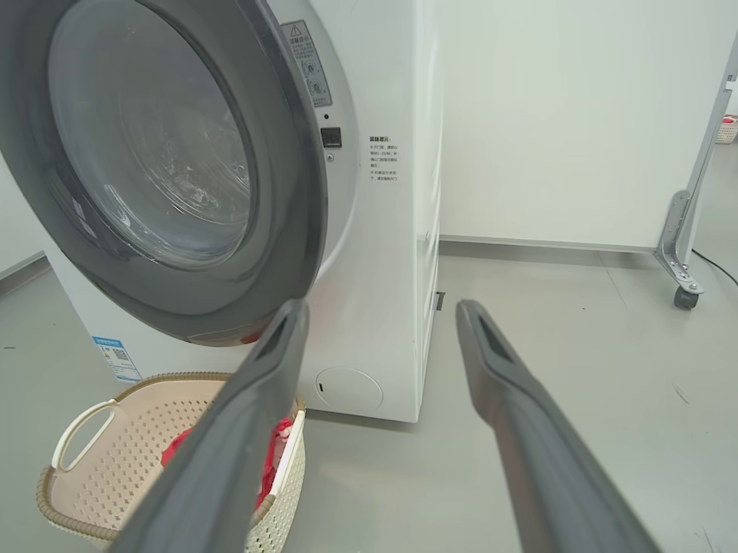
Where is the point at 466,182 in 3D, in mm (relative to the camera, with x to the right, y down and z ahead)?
(257, -249, 1023)

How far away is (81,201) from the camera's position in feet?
1.695

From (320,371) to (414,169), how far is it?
0.338 meters

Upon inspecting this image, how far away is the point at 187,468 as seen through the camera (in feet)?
0.195

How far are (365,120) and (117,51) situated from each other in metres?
0.305

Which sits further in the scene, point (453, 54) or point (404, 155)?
point (453, 54)

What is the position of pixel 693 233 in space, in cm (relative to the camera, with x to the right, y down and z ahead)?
(80.7, -10.7, 92.6)

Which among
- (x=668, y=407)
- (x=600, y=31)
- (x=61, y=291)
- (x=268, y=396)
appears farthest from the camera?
(x=61, y=291)

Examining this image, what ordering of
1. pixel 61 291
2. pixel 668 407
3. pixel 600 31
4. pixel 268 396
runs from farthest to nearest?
1. pixel 61 291
2. pixel 600 31
3. pixel 668 407
4. pixel 268 396

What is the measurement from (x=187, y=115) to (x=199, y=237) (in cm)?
15.4

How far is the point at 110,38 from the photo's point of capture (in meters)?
0.424

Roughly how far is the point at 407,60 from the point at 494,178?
0.706 meters

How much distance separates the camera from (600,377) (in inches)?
27.23

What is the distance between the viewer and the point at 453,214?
1073 mm

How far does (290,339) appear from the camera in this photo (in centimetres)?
9.0

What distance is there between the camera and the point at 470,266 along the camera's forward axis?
1108 millimetres

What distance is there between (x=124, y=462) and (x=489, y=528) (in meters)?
0.518

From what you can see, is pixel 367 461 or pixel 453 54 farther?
pixel 453 54

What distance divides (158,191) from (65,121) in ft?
0.434

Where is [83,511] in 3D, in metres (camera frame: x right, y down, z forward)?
(-0.356, 0.292, 0.429)

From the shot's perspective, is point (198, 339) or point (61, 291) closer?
point (198, 339)

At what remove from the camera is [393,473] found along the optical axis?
0.550 m

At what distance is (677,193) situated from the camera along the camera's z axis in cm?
90.6
